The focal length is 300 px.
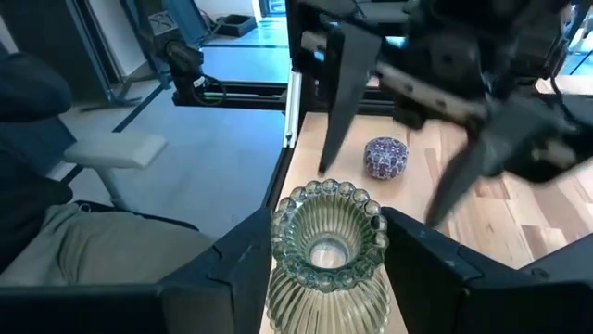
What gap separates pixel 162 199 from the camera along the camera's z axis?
1615 mm

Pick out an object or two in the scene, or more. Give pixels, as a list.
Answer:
- ribbed glass (326, 250)

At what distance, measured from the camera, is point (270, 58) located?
8.788ft

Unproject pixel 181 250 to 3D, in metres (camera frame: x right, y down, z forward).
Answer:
(-0.190, 0.127, 0.474)

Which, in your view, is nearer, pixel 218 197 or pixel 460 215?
pixel 460 215

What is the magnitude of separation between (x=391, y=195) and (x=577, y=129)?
27.5 cm

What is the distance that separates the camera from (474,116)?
165 millimetres

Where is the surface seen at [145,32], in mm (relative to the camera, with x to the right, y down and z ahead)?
(-275, -240, 525)

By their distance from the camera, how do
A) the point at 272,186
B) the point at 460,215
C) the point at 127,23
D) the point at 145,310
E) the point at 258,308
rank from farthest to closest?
the point at 127,23 → the point at 272,186 → the point at 460,215 → the point at 258,308 → the point at 145,310

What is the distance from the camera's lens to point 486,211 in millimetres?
389

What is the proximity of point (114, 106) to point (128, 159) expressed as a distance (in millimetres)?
2181

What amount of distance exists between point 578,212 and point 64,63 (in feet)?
9.60

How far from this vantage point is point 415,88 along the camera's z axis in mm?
185

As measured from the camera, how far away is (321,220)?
108 mm

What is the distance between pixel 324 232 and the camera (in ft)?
0.35

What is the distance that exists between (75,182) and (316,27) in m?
2.07

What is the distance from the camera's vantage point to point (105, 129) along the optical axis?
2.17 metres

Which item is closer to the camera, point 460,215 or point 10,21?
point 460,215
